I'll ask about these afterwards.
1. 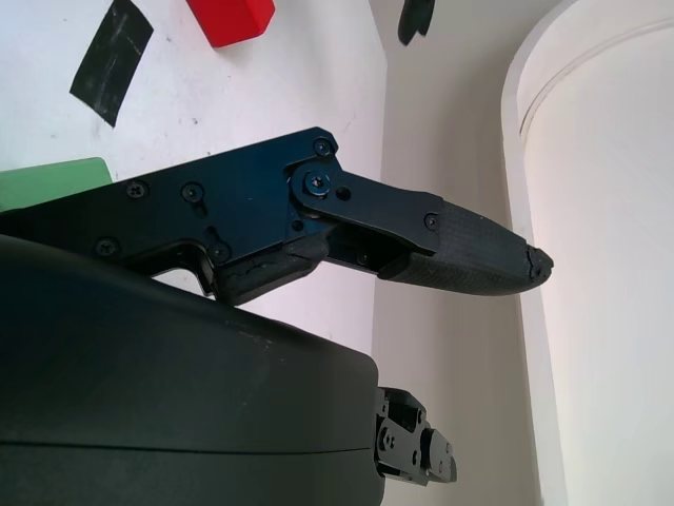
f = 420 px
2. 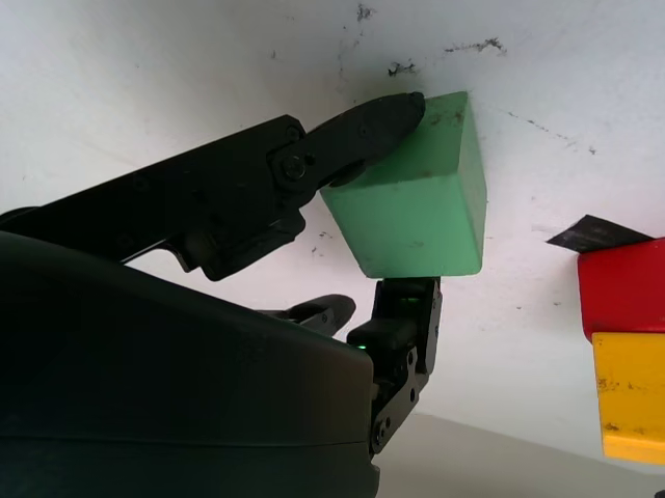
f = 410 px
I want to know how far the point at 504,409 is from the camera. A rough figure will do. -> 23 inches
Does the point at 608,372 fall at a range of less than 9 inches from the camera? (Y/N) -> Y
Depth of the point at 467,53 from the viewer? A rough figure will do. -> 5 inches
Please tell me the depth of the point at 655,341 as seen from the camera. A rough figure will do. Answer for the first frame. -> 25 inches
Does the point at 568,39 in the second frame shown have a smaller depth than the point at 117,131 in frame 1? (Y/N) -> Y
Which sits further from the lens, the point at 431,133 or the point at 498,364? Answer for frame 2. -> the point at 498,364
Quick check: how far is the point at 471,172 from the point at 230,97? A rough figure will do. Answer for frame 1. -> 23 inches
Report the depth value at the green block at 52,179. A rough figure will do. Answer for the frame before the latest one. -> 6 inches
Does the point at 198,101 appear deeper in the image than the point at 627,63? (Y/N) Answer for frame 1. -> N
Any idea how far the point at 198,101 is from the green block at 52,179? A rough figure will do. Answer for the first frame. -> 7 inches
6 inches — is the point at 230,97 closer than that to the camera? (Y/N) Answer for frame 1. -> N
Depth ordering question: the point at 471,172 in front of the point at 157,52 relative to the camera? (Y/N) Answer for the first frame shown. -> N
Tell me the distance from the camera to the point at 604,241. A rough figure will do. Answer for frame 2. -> 8 inches
